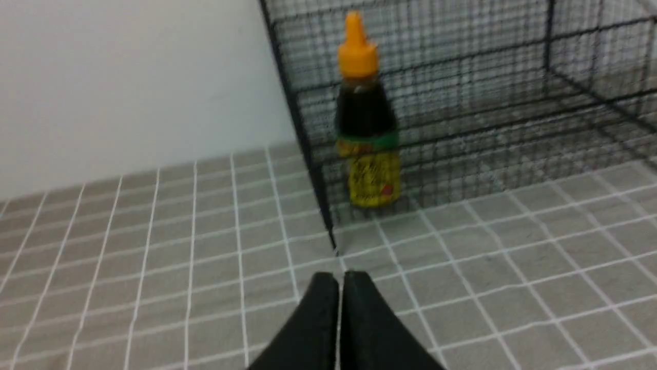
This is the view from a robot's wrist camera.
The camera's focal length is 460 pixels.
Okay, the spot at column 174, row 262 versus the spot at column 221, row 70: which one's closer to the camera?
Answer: The spot at column 174, row 262
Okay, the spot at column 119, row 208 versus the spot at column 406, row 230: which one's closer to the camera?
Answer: The spot at column 406, row 230
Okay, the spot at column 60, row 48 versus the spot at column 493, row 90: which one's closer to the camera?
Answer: The spot at column 60, row 48
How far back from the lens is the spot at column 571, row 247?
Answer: Around 41 cm
